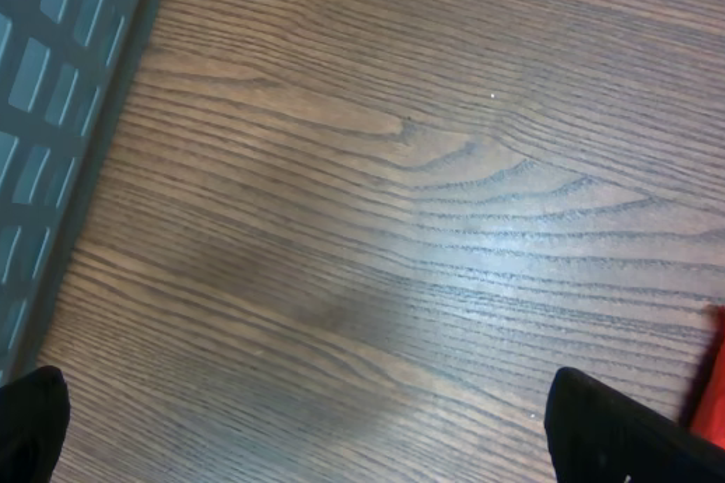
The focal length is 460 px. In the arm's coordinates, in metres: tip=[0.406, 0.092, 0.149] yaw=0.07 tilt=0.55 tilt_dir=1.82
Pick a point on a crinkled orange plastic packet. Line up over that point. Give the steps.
Crinkled orange plastic packet: at (720, 420)
Where the gripper would land: (328, 316)
Offset right in the picture ≈ 0.181 m
Offset up in the picture ≈ -0.043 m
Picture right, in the arm's axes = (cos(yaw), sin(yaw)) = (cos(0.07), sin(0.07)) = (0.998, 0.070)
Picture up, in the arm's axes = (-sin(yaw), cos(yaw)) = (-0.070, 0.998)
Move = offset right × picture right + offset up × picture up = 0.181 × (0.998, 0.070) + (-0.043) × (-0.070, 0.998) = (0.184, -0.030) m
Target = tip + move = (0.406, 0.092) + (0.184, -0.030) = (0.590, 0.062) m
Length of the move = √(0.184² + (-0.030)²) = 0.186 m
Lined up to begin with (within 0.02 m)? 0.186 ≥ 0.02, so no
